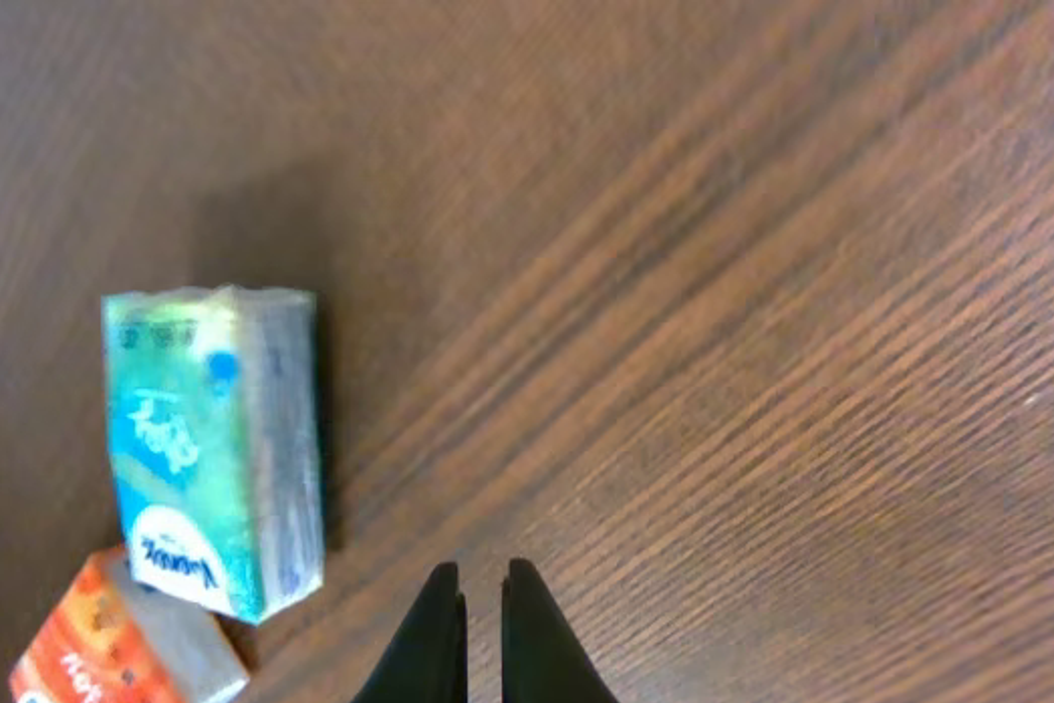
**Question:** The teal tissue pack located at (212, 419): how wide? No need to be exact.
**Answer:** 5 cm.

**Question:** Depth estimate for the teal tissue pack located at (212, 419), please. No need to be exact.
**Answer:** 14 cm.

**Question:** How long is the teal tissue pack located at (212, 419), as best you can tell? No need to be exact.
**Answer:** 7 cm.

